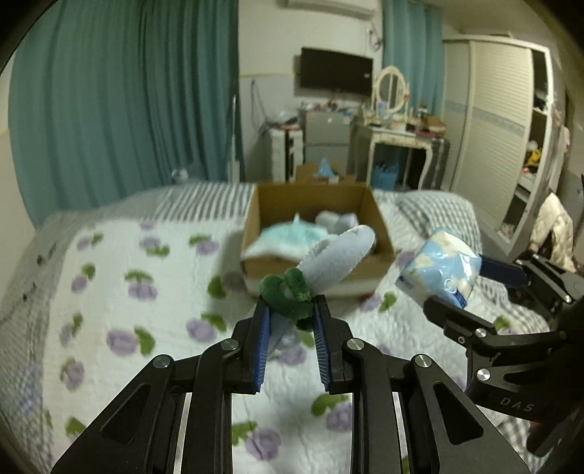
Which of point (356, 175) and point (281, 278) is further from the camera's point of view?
point (356, 175)

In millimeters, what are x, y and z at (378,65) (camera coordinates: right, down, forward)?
(889, -1808, 1582)

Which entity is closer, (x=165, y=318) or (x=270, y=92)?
(x=165, y=318)

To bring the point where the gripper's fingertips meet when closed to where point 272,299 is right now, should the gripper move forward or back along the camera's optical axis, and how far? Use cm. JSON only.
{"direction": "back", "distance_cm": 2.5}

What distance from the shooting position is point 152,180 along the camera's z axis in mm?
1791

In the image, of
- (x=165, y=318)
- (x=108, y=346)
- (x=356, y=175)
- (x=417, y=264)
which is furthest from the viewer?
(x=356, y=175)

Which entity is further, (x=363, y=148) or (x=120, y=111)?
(x=363, y=148)

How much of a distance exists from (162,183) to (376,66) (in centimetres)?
249.2

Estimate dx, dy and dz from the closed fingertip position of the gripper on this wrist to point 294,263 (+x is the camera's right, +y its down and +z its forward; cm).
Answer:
(0.5, -1.1, 15.7)

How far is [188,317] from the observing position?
0.993ft

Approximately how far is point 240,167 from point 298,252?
6.745 ft

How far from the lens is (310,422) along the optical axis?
0.21 metres

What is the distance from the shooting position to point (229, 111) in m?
1.81

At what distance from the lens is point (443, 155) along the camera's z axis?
1.83 meters

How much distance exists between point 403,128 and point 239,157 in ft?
5.36

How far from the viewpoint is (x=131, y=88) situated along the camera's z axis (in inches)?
46.24

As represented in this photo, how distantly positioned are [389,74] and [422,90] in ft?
1.56

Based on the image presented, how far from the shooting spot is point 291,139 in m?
1.64

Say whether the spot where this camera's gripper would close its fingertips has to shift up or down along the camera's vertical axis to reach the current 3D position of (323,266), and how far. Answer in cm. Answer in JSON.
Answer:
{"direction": "up", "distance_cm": 2.5}

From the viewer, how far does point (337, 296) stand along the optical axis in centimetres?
35.4

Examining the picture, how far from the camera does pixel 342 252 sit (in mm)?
105

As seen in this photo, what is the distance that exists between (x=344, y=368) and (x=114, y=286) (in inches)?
14.12

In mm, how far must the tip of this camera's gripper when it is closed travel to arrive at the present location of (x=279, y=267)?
161

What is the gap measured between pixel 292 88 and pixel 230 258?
6.454ft

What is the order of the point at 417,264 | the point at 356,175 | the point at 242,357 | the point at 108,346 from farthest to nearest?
the point at 356,175 > the point at 108,346 > the point at 417,264 > the point at 242,357

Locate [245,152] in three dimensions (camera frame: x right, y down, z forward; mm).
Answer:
(-429, -900, 2036)

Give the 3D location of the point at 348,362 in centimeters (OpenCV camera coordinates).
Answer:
(2.0, 4.1, 6.9)
